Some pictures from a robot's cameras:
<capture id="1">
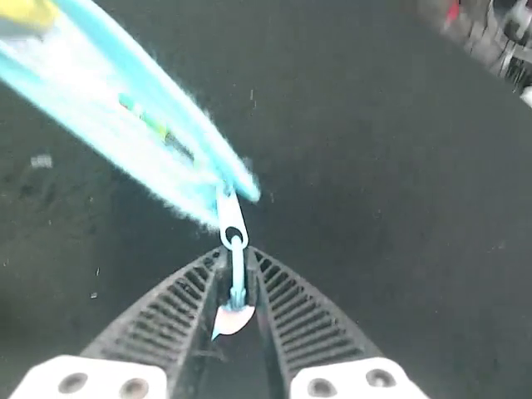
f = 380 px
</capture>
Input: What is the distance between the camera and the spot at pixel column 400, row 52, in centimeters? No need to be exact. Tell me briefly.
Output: 38 cm.
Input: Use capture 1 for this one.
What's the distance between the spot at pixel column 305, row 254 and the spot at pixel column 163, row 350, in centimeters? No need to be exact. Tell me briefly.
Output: Somewhere around 24 cm.
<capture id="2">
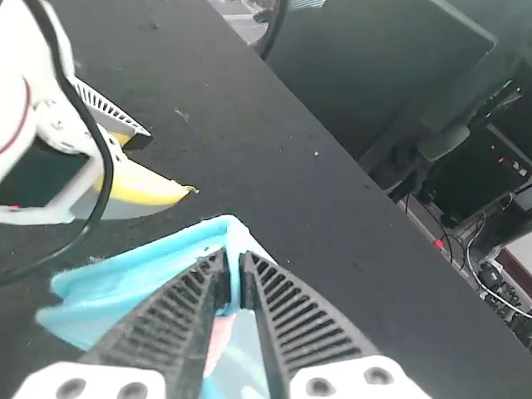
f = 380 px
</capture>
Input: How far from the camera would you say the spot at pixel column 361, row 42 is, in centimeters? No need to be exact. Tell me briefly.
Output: Roughly 63 cm.
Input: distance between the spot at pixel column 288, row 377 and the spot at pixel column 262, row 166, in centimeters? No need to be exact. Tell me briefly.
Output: Looks like 38 cm.
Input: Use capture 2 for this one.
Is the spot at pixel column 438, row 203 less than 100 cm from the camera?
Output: No.
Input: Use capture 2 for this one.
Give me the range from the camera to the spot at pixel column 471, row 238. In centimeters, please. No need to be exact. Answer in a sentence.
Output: I'd say 159 cm.
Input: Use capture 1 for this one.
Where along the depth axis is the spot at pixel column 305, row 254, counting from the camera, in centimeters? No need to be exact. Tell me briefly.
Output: 32 cm, roughly.
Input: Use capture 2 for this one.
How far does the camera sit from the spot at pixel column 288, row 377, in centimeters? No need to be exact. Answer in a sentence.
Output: I'd say 8 cm.
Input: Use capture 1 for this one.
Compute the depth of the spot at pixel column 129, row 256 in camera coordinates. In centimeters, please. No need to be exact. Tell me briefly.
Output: Somewhere near 29 cm.
